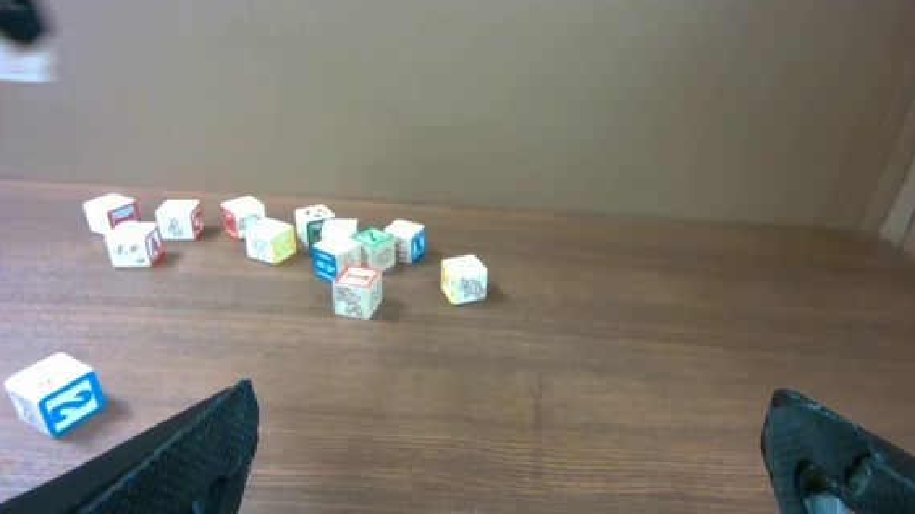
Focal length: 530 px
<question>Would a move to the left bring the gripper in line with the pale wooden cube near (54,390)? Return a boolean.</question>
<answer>True</answer>
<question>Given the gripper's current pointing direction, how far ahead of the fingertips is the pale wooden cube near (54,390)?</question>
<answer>About 15.0 cm</answer>
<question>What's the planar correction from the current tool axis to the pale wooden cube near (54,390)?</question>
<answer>Left by 25.5 cm; down by 13.4 cm</answer>
